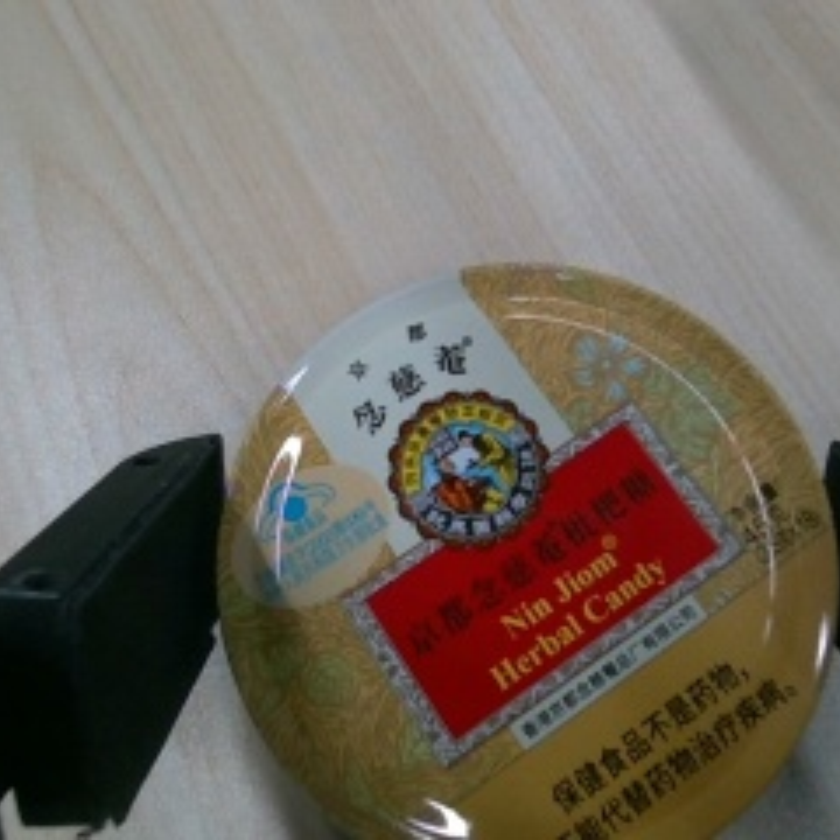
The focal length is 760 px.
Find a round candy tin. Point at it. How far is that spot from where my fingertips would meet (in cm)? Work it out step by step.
Where the fingertips would meet: at (503, 463), depth ≈ 11.2 cm
Round candy tin: at (530, 568), depth ≈ 7.1 cm
Ahead = object depth - fingertip depth = 7.1 - 11.2 = -4.1 cm
Right of the fingertips ≈ -0.1 cm
Down from the fingertips ≈ 0.7 cm
Straight-line distance = √(ahead² + right² + down²) = √((-4.1)² + (-0.1)² + 0.7²) = 4.2 cm
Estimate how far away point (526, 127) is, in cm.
12.4
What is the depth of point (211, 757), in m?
0.10
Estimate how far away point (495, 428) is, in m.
0.07
